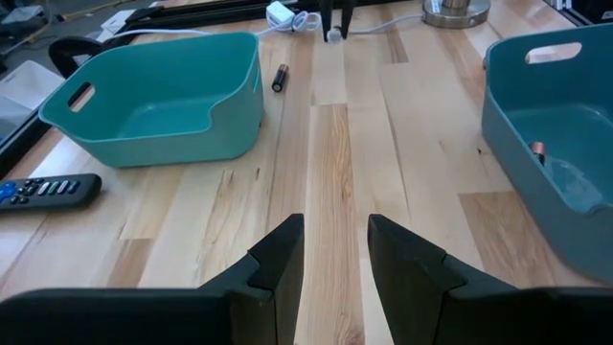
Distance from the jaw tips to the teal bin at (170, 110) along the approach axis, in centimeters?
Around 31.0 cm to go.
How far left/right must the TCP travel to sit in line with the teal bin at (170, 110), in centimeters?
That's 19.1 cm left.
